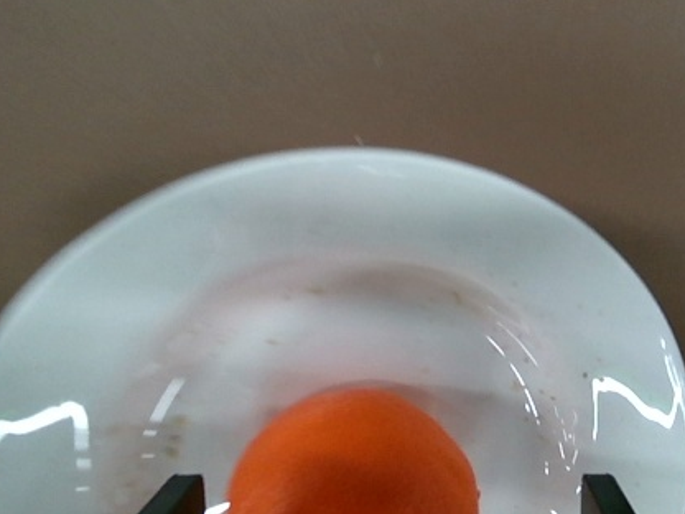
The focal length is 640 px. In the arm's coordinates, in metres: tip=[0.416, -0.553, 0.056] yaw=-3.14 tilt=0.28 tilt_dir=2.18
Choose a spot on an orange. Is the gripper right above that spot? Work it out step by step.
Orange: at (353, 508)
Where the gripper would land: (390, 460)
Offset right in the image ≈ -0.011 m
Offset up in the image ≈ -0.006 m
Image right, in the arm's axes = (cos(yaw), sin(yaw)) = (cos(-3.14), sin(-3.14)) = (-1.000, -0.002)
Image up, in the arm's axes = (-sin(yaw), cos(yaw)) = (0.002, -1.000)
Move = offset right × image right + offset up × image up = -0.011 × (-1.000, -0.002) + (-0.006) × (0.002, -1.000) = (0.011, 0.006) m
New position = tip + move = (0.416, -0.553) + (0.011, 0.006) = (0.427, -0.547) m
Distance to move = √(0.011² + 0.006²) = 0.013 m
Lined up (within 0.02 m)? 0.013 < 0.02, so yes
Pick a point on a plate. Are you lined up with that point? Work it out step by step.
Plate: at (86, 323)
Where the gripper would land: (390, 460)
Offset right in the image ≈ -0.084 m
Offset up in the image ≈ 0.034 m
Image right, in the arm's axes = (cos(yaw), sin(yaw)) = (cos(-3.14), sin(-3.14)) = (-1.000, -0.002)
Image up, in the arm's axes = (-sin(yaw), cos(yaw)) = (0.002, -1.000)
Move = offset right × image right + offset up × image up = -0.084 × (-1.000, -0.002) + 0.034 × (0.002, -1.000) = (0.084, -0.034) m
New position = tip + move = (0.416, -0.553) + (0.084, -0.034) = (0.500, -0.587) m
Distance to move = √(0.084² + (-0.034)²) = 0.091 m
Lined up (within 0.02 m)? 0.091 ≥ 0.02, so no
